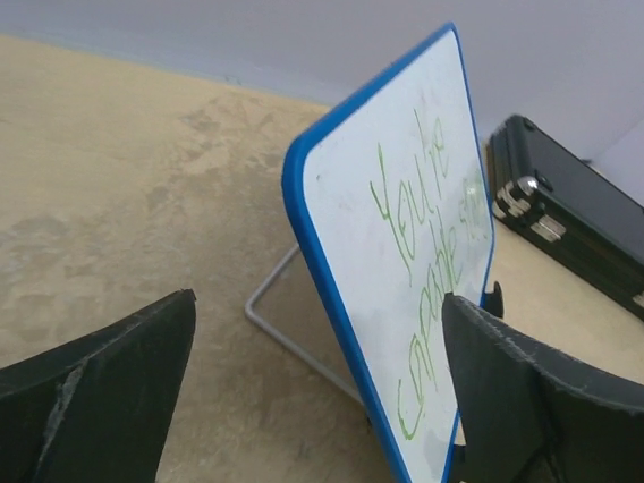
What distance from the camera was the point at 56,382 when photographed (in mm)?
73

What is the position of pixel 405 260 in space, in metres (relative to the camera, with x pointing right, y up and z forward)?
(0.041, -0.009, 0.214)

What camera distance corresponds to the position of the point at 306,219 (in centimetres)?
14.2

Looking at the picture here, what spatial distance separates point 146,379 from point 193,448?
128 millimetres

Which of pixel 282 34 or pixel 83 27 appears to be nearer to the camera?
pixel 83 27

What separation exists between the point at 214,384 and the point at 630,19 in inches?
29.13

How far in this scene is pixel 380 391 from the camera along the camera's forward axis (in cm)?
18.0

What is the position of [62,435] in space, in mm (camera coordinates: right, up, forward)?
(-43, -32, 75)

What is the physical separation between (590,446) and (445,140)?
25.8 centimetres

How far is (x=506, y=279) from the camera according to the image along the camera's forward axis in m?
0.45

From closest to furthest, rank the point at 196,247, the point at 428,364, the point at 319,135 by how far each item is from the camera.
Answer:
the point at 319,135
the point at 428,364
the point at 196,247

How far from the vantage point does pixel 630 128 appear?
2.916 feet

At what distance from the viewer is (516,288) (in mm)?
448

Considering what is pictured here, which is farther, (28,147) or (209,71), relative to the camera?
(209,71)

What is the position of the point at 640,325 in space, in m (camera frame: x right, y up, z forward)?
(0.407, -0.108, 0.542)

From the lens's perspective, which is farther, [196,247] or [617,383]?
[196,247]

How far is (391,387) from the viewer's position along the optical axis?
0.622 ft

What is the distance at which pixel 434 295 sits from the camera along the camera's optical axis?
0.25m

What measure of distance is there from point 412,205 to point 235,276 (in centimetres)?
12.5

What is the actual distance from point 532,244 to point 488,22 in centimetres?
27.4

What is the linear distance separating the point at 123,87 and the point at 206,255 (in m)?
0.16

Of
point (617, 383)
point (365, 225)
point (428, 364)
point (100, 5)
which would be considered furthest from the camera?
point (100, 5)

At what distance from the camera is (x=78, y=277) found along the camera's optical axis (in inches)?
9.37
